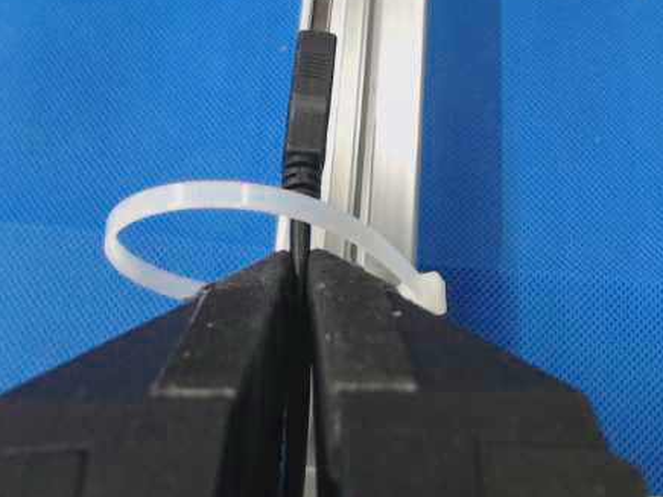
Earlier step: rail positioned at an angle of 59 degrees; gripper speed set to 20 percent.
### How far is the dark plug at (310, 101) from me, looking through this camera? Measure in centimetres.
16.7

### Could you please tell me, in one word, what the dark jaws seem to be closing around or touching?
Cable

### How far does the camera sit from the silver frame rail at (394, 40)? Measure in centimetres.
22.9

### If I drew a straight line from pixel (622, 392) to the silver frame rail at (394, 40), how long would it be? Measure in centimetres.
9.5

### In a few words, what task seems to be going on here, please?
Securing a cable to a rail

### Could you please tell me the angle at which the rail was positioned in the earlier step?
The rail was positioned at an angle of 59 degrees.

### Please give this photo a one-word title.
Cabling

